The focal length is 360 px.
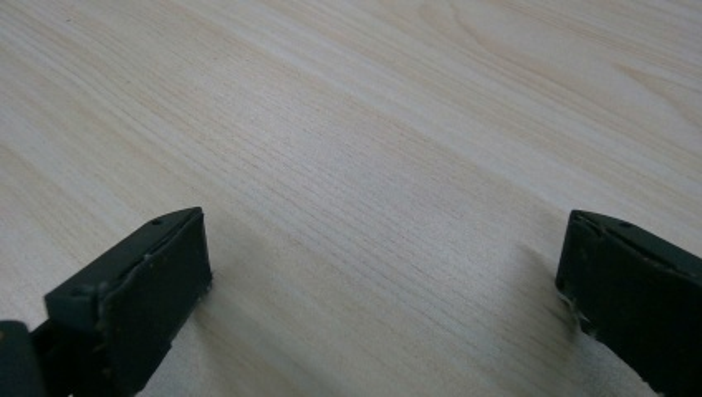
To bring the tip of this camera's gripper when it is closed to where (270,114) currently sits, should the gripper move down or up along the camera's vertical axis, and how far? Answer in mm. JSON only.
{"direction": "up", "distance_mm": 36}

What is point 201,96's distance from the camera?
0.130 meters

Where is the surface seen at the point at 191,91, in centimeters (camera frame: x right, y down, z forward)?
(-5.8, -3.9, 13.1)

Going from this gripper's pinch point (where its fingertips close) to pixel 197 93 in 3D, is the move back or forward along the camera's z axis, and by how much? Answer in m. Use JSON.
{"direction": "forward", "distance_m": 0.018}

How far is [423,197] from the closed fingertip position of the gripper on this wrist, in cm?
1.5

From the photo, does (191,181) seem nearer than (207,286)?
No

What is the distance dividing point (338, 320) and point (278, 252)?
0.026 meters

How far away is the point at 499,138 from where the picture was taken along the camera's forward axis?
0.121 m

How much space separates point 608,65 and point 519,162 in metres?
0.059

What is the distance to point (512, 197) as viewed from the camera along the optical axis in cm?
11.2

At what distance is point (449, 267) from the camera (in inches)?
4.07

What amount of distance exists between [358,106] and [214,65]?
0.192 ft

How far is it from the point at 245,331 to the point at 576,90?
0.137 metres

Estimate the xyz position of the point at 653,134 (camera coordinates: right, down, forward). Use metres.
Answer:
(0.103, -0.022, 0.121)

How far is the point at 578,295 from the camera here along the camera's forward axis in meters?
0.078

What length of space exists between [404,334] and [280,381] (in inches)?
1.34

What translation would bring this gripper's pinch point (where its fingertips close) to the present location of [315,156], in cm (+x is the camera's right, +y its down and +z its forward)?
(-2.0, -2.0, 0.7)

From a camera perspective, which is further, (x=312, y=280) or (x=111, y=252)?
(x=312, y=280)

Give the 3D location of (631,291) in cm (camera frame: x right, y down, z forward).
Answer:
(5.1, 1.7, 6.5)

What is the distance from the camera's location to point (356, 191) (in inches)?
4.48

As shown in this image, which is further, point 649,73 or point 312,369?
point 649,73

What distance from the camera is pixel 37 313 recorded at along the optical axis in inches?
3.76

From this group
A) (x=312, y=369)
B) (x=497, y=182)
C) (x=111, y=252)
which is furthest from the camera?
(x=497, y=182)

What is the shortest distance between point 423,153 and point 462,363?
0.209 ft

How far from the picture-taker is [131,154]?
4.72 inches

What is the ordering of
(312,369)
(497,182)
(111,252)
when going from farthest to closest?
1. (497,182)
2. (312,369)
3. (111,252)

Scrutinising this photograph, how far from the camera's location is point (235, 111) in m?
0.127
